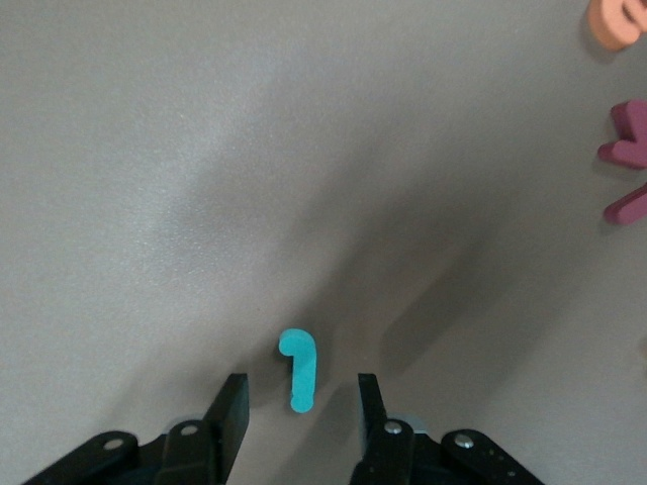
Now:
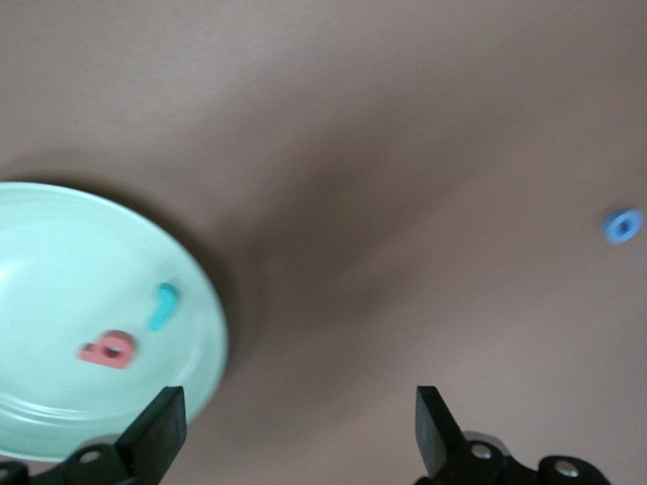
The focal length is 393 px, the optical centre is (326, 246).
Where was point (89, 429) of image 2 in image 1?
out of view
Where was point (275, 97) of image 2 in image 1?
out of view
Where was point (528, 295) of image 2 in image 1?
out of view
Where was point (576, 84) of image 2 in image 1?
[335, 352]
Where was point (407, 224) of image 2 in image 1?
out of view
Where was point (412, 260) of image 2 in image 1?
out of view
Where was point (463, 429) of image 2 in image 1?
on the gripper
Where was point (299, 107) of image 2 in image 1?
out of view
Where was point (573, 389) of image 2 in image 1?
out of view
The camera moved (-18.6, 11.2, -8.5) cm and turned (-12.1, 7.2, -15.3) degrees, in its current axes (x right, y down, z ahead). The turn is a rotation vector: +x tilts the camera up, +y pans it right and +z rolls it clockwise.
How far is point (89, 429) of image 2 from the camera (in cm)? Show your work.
Same point in image 1: out of view, so can't triangulate
Depth by eye: about 27.3 cm
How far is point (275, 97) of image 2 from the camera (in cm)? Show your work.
Same point in image 1: out of view, so can't triangulate
Depth by eye: about 22.7 cm
